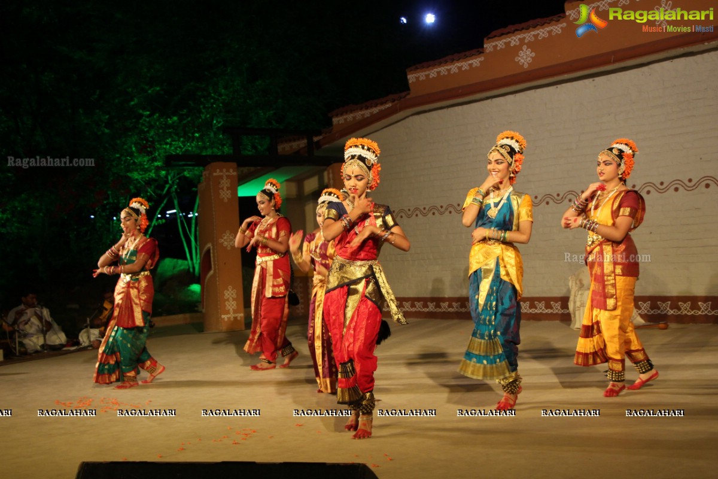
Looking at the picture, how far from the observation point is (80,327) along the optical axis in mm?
14406

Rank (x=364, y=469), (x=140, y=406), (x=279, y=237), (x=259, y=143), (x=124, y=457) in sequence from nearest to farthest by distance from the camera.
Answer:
(x=364, y=469) < (x=124, y=457) < (x=140, y=406) < (x=279, y=237) < (x=259, y=143)

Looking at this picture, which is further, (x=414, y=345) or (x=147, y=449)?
(x=414, y=345)

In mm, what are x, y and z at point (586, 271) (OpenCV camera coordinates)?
(2870, 405, 9930)

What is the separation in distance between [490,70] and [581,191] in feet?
7.55

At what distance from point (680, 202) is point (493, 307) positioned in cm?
520

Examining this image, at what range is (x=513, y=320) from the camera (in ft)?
17.7

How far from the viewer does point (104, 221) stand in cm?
1683

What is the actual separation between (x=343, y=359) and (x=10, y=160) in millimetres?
10400

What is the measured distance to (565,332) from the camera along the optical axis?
956 cm

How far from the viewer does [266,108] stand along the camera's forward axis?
57.6ft

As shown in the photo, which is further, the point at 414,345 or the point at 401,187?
the point at 401,187

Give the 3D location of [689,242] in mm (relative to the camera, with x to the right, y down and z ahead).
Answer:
(4010, 40, 9531)

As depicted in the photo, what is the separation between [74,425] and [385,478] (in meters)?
2.86

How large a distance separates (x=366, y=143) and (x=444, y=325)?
651 centimetres

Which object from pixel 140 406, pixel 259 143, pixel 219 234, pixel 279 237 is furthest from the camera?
pixel 259 143

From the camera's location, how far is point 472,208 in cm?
545

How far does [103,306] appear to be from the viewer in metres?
11.5

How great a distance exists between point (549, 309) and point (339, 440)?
265 inches

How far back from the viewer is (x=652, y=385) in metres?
5.97

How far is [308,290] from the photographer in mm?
14203

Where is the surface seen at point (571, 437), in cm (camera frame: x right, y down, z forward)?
(122, 113, 450)

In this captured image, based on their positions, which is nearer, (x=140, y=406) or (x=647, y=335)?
(x=140, y=406)
